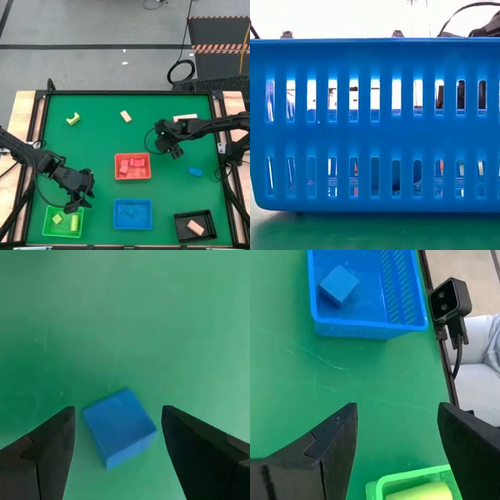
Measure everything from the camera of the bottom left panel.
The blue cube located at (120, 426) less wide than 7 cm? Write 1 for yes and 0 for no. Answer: 1
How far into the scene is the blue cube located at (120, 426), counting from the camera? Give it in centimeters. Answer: 11.9
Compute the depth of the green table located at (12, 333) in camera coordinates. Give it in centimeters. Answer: 10.9
